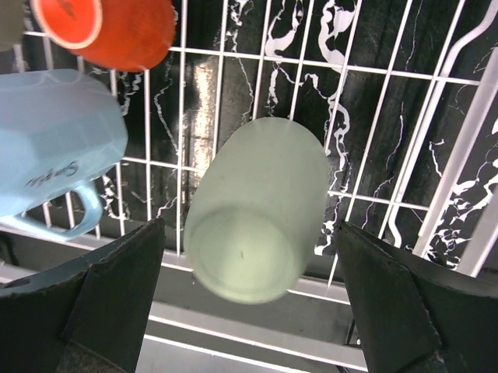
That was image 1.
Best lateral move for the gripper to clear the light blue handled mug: right.
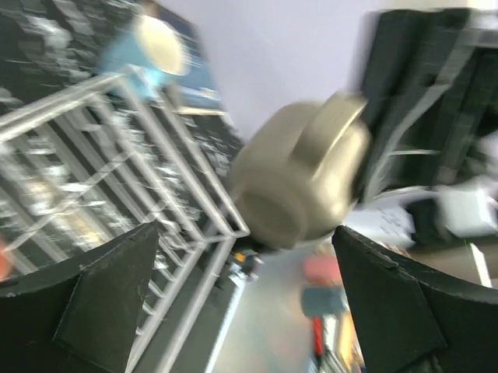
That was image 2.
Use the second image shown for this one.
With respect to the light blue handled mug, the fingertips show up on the right side of the frame.
